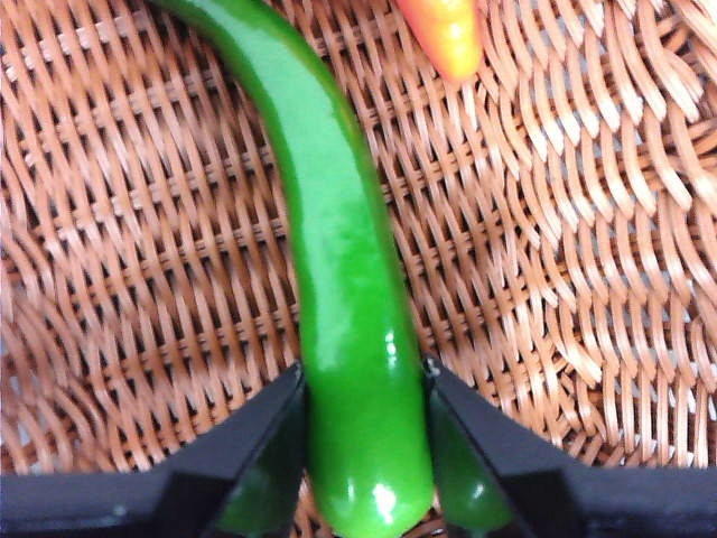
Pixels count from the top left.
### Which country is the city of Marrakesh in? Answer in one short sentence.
Marrakesh is in Morocco.

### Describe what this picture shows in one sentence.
A long, shiny green pepper lies between dark gripper fingers over a woven wicker basket, with part of an orange-red object at the top edge.

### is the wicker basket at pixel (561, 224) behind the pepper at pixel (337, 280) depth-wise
yep

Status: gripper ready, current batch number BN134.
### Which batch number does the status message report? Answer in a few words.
Batch number BN134

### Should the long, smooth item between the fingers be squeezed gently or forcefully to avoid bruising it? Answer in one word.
Gently

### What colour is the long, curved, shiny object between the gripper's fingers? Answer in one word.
Green

